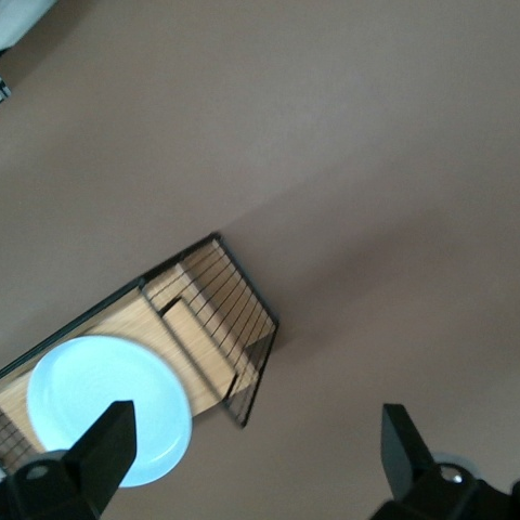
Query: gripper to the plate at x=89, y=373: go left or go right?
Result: left
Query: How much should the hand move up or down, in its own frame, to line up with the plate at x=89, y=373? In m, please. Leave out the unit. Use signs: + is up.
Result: -0.087
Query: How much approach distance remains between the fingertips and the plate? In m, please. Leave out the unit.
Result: 0.263
